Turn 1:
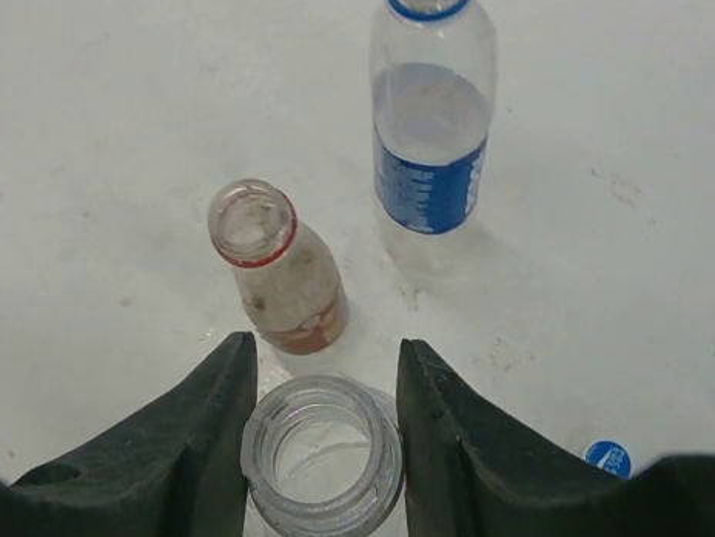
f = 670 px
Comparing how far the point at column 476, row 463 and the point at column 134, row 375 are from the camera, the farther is the point at column 134, row 375.
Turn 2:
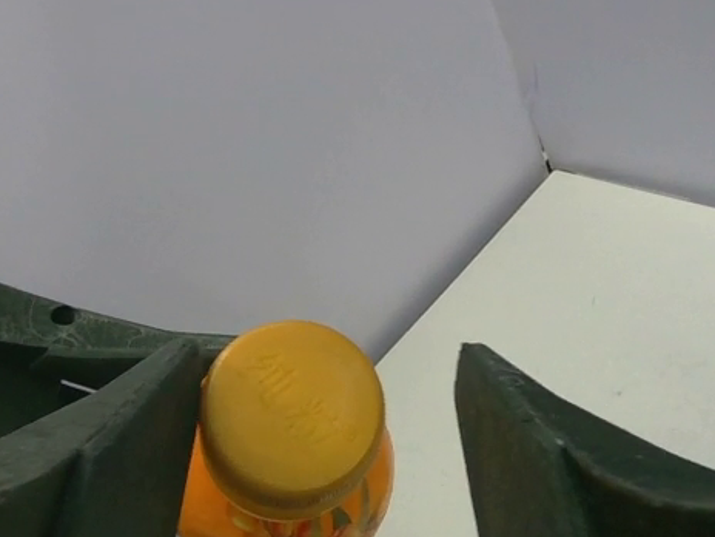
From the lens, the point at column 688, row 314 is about 75.1 cm away.
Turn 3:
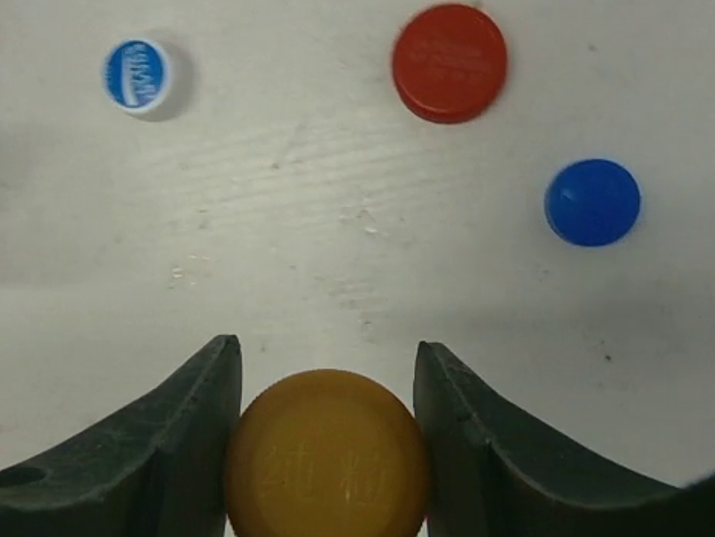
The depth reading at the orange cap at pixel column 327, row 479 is 12.1 cm.
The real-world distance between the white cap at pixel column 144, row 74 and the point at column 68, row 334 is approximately 10.9 cm.
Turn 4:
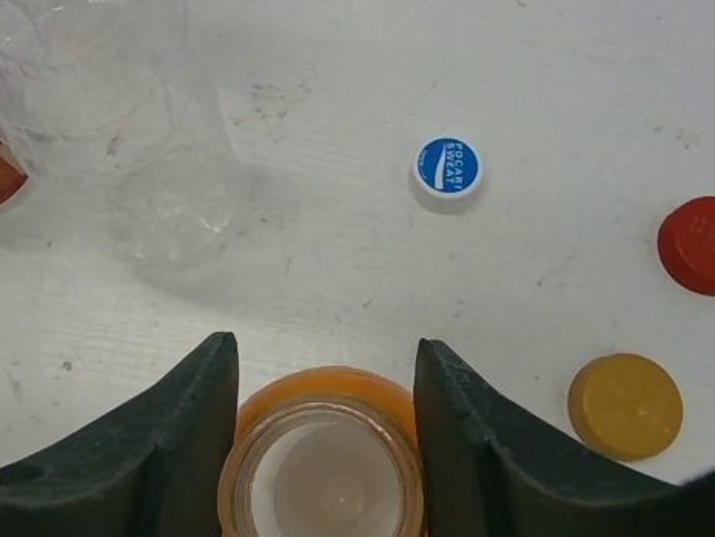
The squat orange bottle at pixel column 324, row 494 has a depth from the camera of 13.1 cm.
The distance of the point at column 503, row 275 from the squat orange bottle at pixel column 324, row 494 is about 16.3 cm.
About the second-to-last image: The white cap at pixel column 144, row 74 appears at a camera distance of 24.0 cm.
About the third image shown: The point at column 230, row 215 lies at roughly 25.5 cm from the camera.
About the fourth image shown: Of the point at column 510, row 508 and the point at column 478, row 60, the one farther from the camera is the point at column 478, row 60.
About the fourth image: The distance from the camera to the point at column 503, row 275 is 27.5 cm.
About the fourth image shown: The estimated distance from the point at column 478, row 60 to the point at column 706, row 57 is 10.5 cm.
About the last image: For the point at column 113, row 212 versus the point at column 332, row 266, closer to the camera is the point at column 113, row 212.
